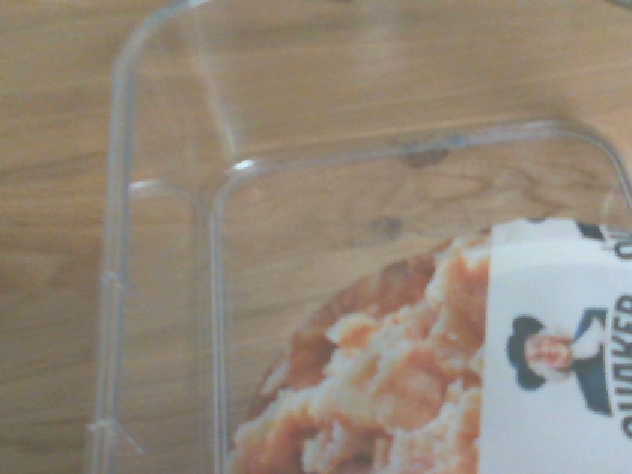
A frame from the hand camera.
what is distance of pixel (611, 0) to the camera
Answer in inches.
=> roughly 14.5 in
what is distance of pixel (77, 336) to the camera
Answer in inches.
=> roughly 13.3 in
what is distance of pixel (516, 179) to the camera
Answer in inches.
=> roughly 14.5 in
